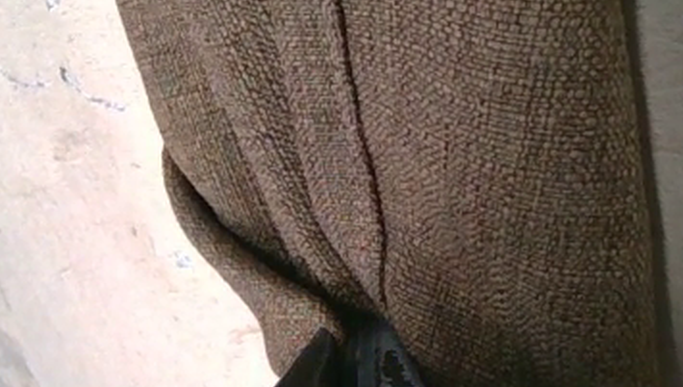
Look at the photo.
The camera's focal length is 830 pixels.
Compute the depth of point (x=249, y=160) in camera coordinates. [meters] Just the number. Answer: 0.153
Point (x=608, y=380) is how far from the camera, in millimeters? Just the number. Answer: 117
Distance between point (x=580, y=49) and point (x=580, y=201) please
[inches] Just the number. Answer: 0.8
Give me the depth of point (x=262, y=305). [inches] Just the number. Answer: 6.5
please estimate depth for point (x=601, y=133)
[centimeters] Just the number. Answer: 10.4
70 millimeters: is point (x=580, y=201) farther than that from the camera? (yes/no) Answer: Yes
